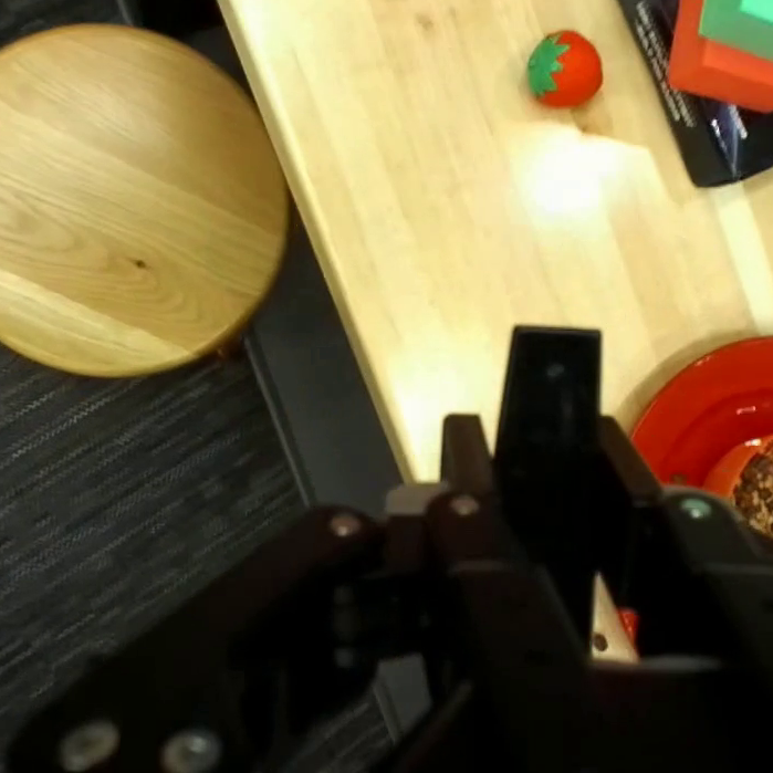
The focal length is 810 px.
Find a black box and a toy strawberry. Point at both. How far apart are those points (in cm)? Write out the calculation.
Black box: at (718, 159), depth ≈ 51.9 cm
Toy strawberry: at (565, 69), depth ≈ 48.7 cm
Gap across the image ≈ 11.4 cm
Depth gap = 51.9 - 48.7 = 3.2 cm
Straight-line distance = √(gap across the image² + depth gap²) = √(11.4² + 3.2²) = 11.8 cm
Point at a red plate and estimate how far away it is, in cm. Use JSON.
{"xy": [690, 397], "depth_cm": 53.2}
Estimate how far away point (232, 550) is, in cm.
148.4
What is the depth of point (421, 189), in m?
0.51
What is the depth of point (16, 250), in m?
0.75
